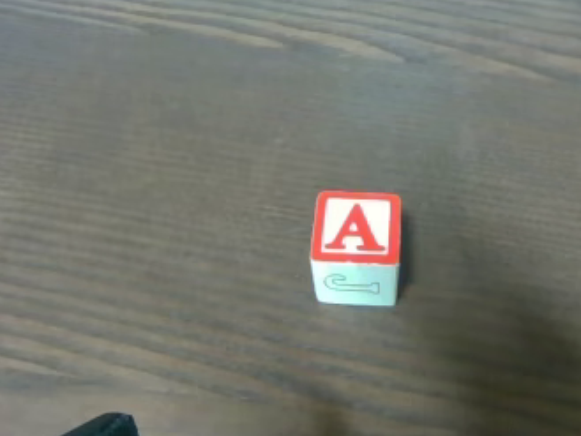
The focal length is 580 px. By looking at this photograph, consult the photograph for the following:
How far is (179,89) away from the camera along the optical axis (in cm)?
29.3

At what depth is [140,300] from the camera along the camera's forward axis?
22.7 centimetres

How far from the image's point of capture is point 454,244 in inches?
8.83

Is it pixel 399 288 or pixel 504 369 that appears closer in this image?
pixel 504 369

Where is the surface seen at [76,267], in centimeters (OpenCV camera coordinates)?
(-8.0, 2.0, 23.9)

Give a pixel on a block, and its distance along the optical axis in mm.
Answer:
(357,246), 193 mm

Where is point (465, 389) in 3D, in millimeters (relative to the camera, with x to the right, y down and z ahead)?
(61, 60, 190)

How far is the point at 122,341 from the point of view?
0.218 m

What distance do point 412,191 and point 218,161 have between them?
3.40 inches

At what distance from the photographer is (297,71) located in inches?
11.54

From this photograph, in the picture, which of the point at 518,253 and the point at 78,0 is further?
the point at 78,0

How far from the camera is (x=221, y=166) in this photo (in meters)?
0.261

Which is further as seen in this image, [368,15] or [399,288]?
[368,15]

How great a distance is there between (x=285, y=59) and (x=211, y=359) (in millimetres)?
160

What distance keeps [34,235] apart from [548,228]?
0.208 meters

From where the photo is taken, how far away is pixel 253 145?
0.266 m

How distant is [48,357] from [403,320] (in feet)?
0.414

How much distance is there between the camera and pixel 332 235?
196 millimetres
